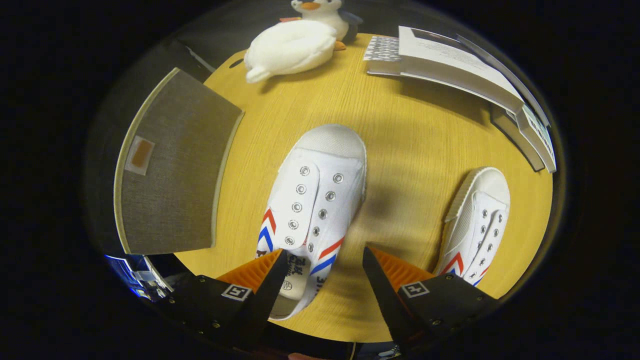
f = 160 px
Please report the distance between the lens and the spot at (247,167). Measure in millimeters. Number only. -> 223
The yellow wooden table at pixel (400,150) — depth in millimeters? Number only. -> 176
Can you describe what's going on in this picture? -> Through a round fisheye view, a gripper with two orange and black jaws reaches over a wooden table towards a pair of white sneakers without laces. A white plush toy and a penguin-like toy sit at the far side, with a spiral-bound desk calendar or notepad to the right. A greyish-brown panel with a small brown patch stands on the left.
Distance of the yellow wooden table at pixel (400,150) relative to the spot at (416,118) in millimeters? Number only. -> 62
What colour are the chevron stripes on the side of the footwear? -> The stripes are red and blue.
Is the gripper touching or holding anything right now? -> The open gripper jaws are on either side of the heel end of a white shoe, but they don't appear to be clamped on it.
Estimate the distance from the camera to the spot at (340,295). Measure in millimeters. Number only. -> 164
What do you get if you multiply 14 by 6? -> 84
